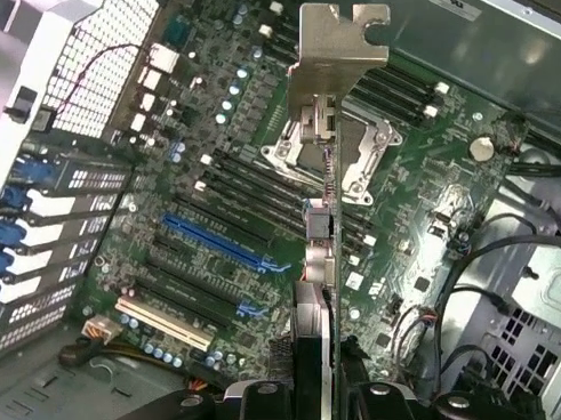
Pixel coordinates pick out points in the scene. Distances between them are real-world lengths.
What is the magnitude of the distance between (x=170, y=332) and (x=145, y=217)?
10.0 cm

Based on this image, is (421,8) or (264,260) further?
(264,260)

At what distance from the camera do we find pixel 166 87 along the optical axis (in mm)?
376

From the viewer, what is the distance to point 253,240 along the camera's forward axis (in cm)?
38.1

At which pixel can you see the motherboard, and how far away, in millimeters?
(215, 225), 384 millimeters

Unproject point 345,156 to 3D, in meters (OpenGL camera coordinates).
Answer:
(0.054, 0.044, -0.373)

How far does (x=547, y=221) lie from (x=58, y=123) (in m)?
0.389

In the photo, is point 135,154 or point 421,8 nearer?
point 421,8

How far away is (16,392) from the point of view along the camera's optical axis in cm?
28.9

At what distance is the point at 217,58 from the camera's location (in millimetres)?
379

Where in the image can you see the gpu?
[331,64]

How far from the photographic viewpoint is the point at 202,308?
1.276 feet

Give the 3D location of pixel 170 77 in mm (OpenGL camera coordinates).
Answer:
(-91, 110, -377)

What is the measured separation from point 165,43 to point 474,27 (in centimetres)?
23.6

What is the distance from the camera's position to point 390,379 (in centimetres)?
38.2

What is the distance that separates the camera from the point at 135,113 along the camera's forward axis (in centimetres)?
37.1

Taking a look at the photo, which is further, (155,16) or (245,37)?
(245,37)

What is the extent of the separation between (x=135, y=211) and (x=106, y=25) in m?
0.157

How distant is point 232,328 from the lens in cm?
38.6
